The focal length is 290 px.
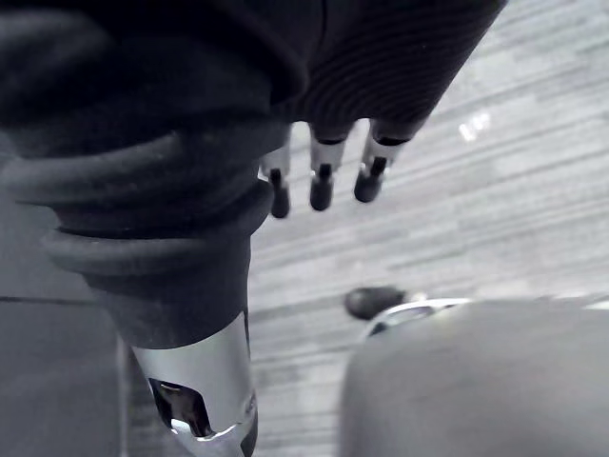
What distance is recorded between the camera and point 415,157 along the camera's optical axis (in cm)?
57.1

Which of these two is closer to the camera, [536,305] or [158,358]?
[158,358]

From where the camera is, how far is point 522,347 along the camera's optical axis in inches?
3.77

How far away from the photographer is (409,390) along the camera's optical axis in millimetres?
94

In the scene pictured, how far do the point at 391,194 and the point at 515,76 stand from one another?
314 mm

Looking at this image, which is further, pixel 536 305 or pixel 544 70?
pixel 544 70

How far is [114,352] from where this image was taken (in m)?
0.43

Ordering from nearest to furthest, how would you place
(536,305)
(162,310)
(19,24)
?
(19,24) → (162,310) → (536,305)

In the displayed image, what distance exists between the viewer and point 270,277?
632 millimetres

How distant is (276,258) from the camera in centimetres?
63.6

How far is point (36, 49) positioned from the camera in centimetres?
3.4

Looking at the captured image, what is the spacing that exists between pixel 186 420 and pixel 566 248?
61.3cm

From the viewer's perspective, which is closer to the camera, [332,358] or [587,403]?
[587,403]

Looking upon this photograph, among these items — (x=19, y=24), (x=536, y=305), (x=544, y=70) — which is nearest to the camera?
(x=19, y=24)

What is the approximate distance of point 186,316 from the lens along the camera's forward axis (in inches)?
2.56

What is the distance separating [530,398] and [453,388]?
1.9cm

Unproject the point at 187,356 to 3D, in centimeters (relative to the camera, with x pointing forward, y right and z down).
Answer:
(7.0, -2.6, 2.8)

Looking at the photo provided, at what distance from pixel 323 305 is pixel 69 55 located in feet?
1.89

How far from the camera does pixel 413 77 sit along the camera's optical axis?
0.261ft

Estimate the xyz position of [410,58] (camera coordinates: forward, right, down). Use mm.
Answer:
(72, 29, -46)

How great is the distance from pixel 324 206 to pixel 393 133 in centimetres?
8.0

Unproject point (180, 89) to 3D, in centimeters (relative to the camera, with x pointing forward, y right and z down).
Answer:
(4.3, -1.7, -2.3)

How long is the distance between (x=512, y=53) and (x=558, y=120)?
0.16 metres
